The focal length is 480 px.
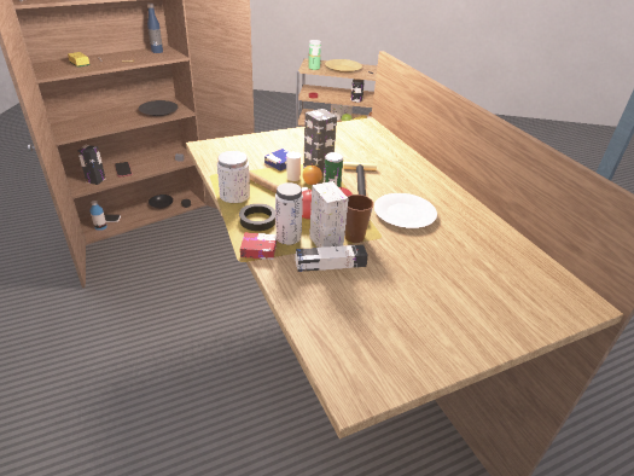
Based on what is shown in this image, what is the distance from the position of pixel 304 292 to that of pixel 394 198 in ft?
1.62

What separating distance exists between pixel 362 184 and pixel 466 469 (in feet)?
3.75

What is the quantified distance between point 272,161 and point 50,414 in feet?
4.32

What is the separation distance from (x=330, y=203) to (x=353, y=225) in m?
0.13

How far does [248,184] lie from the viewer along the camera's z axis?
1.41 m

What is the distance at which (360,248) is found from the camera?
3.995 ft

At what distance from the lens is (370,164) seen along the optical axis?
1606 millimetres

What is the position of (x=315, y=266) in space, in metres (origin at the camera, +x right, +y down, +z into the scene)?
(-0.002, 0.069, 1.189)

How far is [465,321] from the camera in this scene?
1.08 metres

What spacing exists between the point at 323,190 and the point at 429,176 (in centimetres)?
55.9

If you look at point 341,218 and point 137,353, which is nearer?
point 341,218

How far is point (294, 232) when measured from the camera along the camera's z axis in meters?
1.25

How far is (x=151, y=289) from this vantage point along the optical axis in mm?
2472

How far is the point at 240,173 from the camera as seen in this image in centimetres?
136.6

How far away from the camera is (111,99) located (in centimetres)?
267.1

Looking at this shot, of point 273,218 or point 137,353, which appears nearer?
point 273,218

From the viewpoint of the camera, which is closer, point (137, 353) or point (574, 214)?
point (574, 214)

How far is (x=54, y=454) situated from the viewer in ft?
5.77

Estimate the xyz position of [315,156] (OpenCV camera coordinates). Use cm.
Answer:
(-0.3, -25.7, 152.7)

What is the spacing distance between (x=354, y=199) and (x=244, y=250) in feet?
1.05

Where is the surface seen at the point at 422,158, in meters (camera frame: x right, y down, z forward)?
(0.375, -0.282, 1.716)
